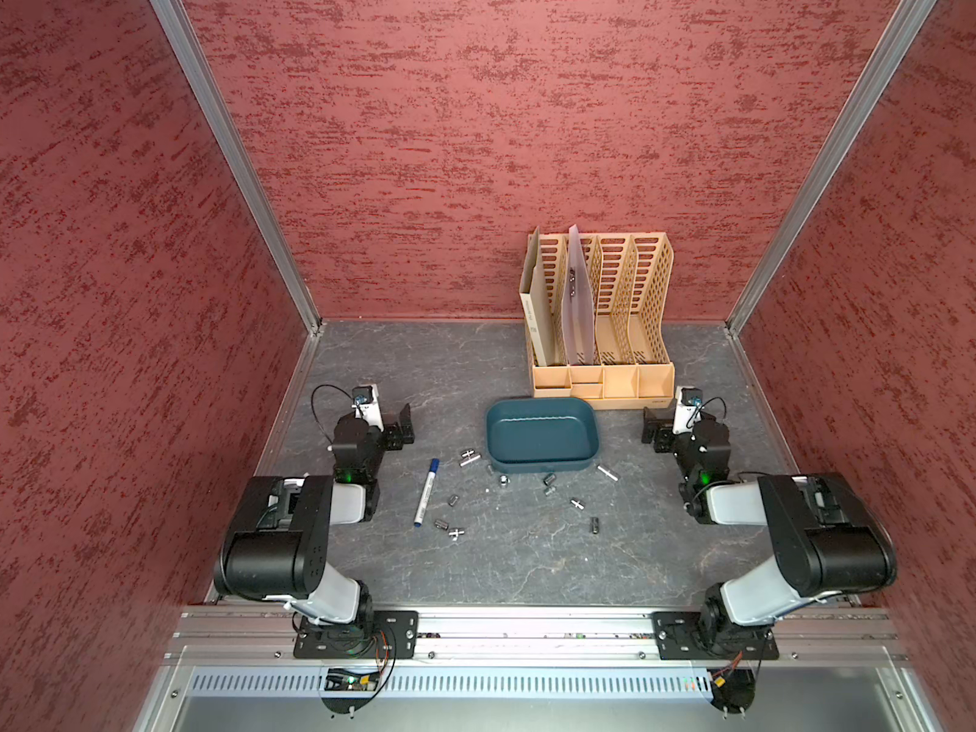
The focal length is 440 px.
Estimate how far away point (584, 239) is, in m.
1.042
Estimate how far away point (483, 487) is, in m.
0.928
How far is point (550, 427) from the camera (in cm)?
104.0
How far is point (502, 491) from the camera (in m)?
0.931
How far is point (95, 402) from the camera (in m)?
0.604
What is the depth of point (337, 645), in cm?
69.0
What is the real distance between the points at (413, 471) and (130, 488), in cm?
46.6
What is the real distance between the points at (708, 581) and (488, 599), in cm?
40.8
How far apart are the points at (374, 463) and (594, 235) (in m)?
0.697
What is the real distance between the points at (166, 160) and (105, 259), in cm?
21.8
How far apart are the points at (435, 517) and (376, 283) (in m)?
0.631
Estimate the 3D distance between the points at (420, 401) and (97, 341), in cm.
59.1
